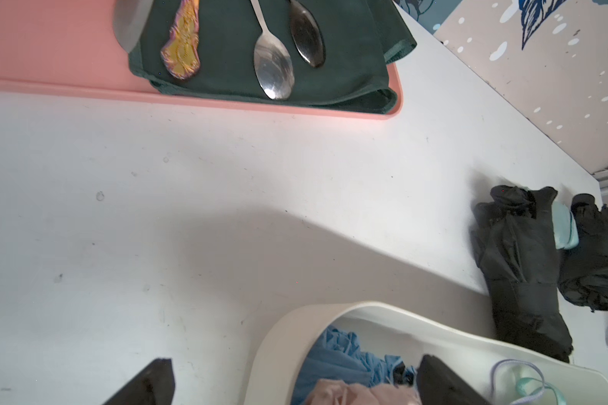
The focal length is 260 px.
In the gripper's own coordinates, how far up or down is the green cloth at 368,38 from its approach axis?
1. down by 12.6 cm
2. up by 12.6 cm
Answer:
2
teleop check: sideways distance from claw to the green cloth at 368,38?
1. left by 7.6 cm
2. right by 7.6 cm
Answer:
2
